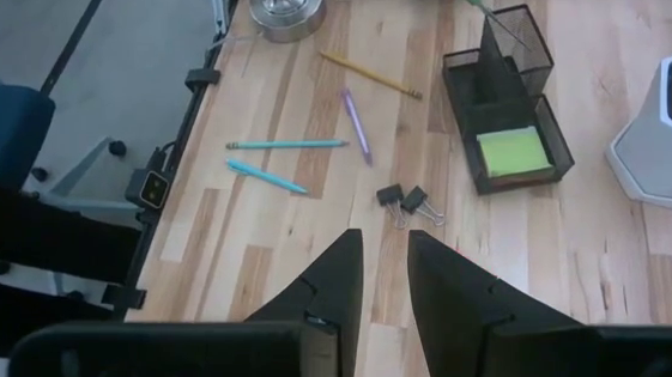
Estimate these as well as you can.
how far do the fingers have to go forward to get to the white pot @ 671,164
0.271 metres.
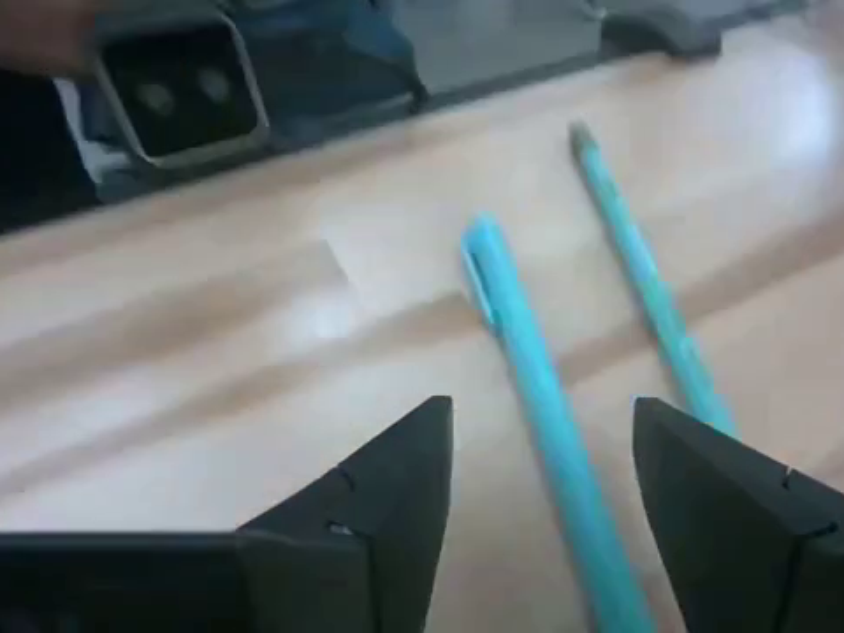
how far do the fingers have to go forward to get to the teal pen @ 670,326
0.043 metres.
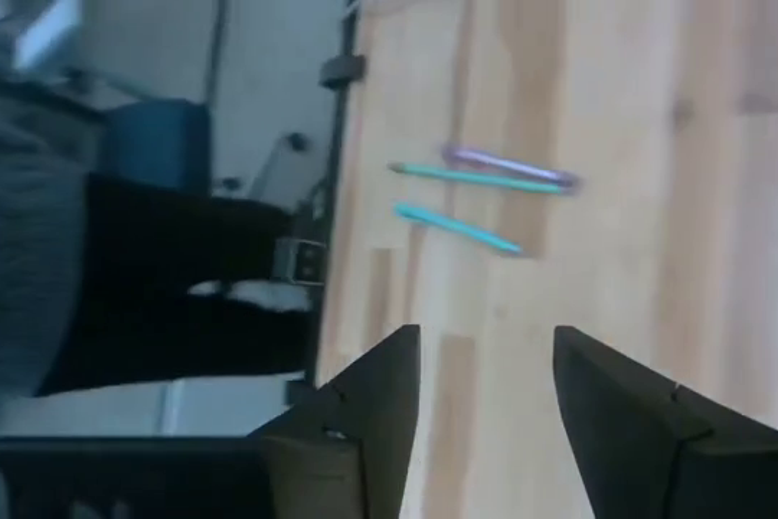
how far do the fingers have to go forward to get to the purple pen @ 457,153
0.354 metres.
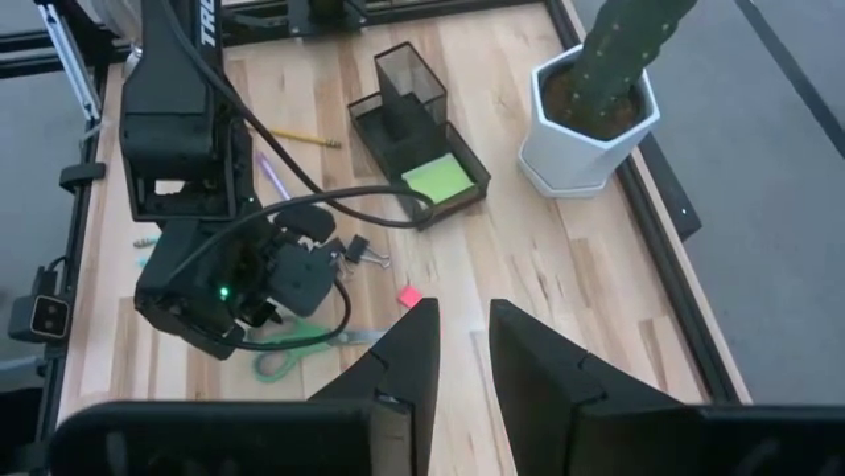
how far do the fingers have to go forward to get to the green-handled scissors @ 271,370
0.313 metres.
